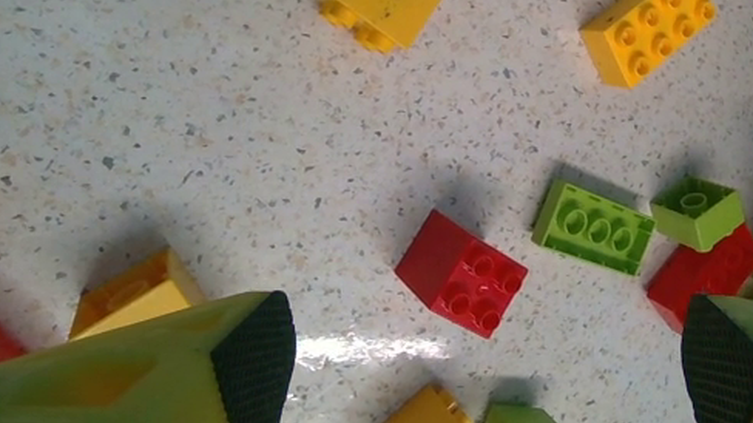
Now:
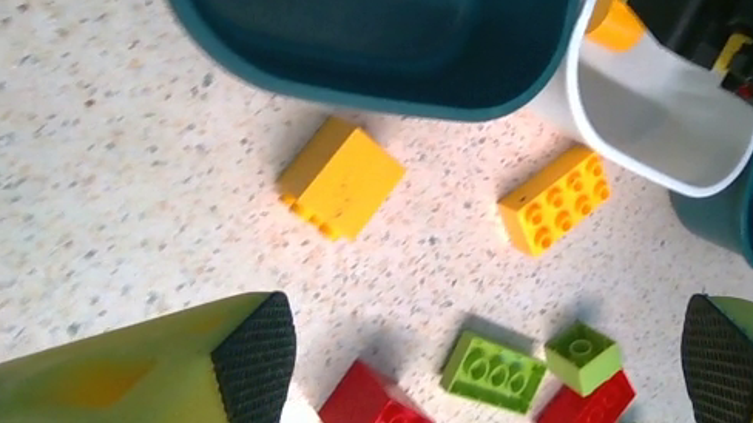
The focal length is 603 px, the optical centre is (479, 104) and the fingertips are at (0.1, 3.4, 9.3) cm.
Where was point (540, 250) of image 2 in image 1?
[636, 79]
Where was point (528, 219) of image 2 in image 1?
[618, 41]
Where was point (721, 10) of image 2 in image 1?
out of view
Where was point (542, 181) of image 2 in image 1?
[631, 0]
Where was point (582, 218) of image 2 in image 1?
[684, 42]
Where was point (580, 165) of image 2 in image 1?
out of view
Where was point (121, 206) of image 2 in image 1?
[140, 21]
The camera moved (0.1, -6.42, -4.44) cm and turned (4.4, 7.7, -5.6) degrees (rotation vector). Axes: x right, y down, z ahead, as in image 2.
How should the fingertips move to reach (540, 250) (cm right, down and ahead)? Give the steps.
Same point in image 1: (636, 79)
Lens distortion: small
Without the rotation = (636, 79) rotated by (-4.4, -7.7, 5.6) degrees = (551, 137)
Parallax in y = 137 - 250 = -113 px
Pixels from centre = 137 - 104 = 33 px
Depth = (focal length × move down - pixels from centre × move ahead) / parallax = (603 × (-6.42) - 33 × (-4.44)) / (-113) = (-3871.26 - (-146.52)) / (-113) = -3724.74 / (-113) = 33.0 cm
Right of the camera = (x - centre x) × depth / focal length = (540 - 479) × 33.0 / 603 = 3.3 cm
Down from the camera = (y - centre y) × depth / focal length = (250 - 104) × 33.0 / 603 = 8.0 cm
Offset = (right, down, depth) - fingertips = (3.3, 8.0, 33.0) - (0.1, 3.4, 9.3) = (3.2, 4.6, 23.7) cm
Between the fingers? no
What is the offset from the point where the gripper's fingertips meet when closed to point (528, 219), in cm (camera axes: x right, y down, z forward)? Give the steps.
Same point in image 1: (618, 41)
Lens distortion: small
Without the rotation = (618, 41) rotated by (-4.4, -7.7, 5.6) degrees = (537, 98)
Parallax in y = 98 - 219 = -121 px
Pixels from centre = 98 - 104 = -6 px
Depth = (focal length × move down - pixels from centre × move ahead) / parallax = (603 × (-6.42) - (-6) × (-4.44)) / (-121) = (-3871.26 - 26.64) / (-121) = -3897.9 / (-121) = 32.2 cm
Right of the camera = (x - centre x) × depth / focal length = (528 - 479) × 32.2 / 603 = 2.6 cm
Down from the camera = (y - centre y) × depth / focal length = (219 - 104) × 32.2 / 603 = 6.1 cm
Offset = (right, down, depth) - fingertips = (2.6, 6.1, 32.2) - (0.1, 3.4, 9.3) = (2.5, 2.7, 22.9) cm
Between the fingers? no
